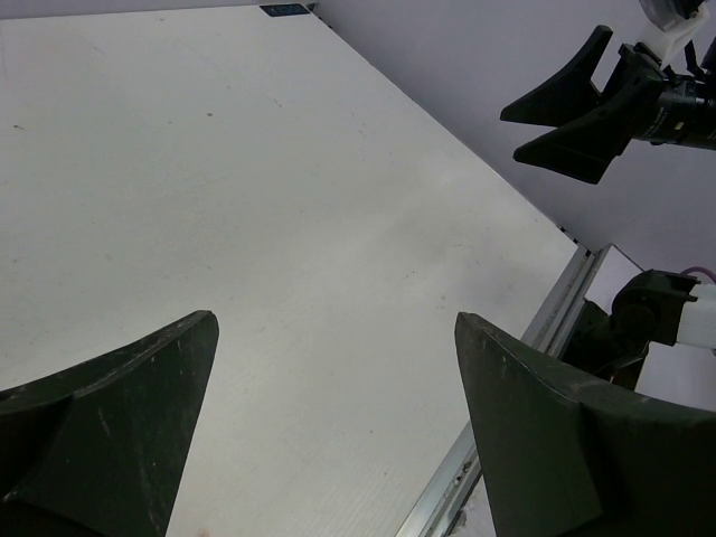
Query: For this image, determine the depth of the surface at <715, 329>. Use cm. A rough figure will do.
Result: 45 cm, roughly.
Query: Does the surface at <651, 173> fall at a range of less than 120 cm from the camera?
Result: Yep.
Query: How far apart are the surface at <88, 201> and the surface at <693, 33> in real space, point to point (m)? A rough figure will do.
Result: Best guess: 0.56 m.
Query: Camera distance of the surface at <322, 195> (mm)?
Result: The depth is 563 mm.
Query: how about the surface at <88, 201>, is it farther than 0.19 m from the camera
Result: Yep.
